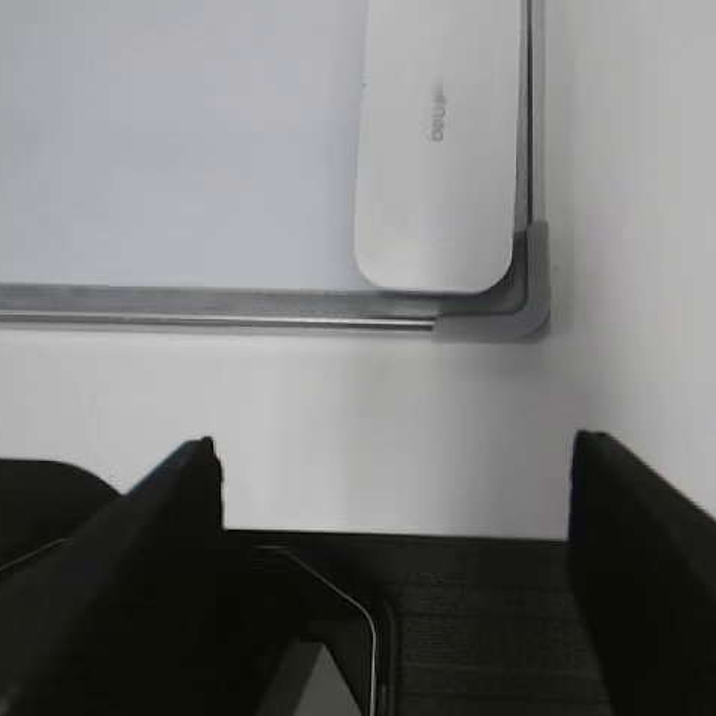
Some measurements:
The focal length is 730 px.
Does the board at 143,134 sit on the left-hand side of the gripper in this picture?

yes

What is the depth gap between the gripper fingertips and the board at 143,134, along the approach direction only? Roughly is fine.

233 millimetres

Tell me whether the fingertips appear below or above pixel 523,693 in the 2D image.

above

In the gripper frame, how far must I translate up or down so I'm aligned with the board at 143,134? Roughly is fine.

18 millimetres up

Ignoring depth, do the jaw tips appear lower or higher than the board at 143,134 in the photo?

lower

